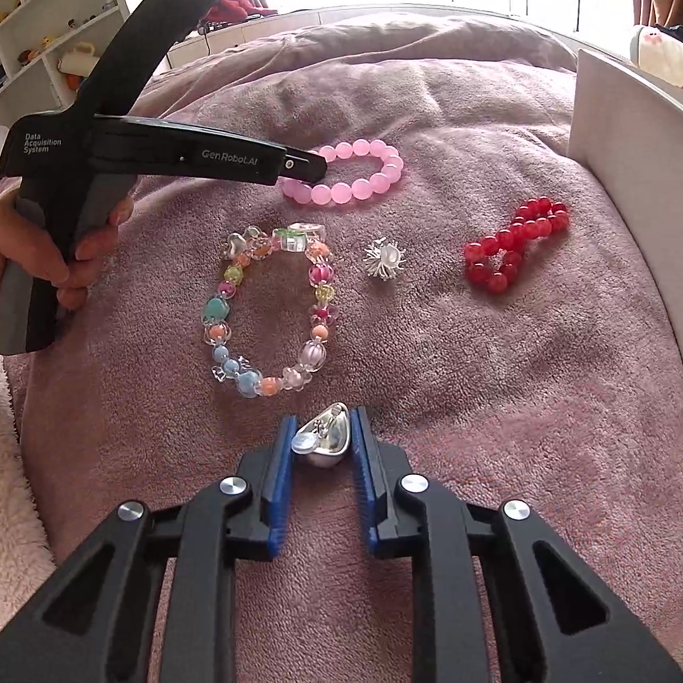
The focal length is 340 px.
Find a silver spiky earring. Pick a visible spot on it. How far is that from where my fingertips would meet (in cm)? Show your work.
Where the fingertips would meet: pixel (327, 428), depth ≈ 12.9 cm
Silver spiky earring: pixel (383, 259), depth ≈ 14.5 cm
Forward = object depth - fingertip depth = 14.5 - 12.9 = 1.6 cm
Right of the fingertips ≈ 2.5 cm
Down from the fingertips ≈ -7.0 cm
Distance = √(forward² + right² + down²) = √(1.6² + 2.5² + (-7.0)²) = 7.6 cm
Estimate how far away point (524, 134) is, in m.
0.198
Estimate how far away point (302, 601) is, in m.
0.081
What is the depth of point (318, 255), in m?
0.153
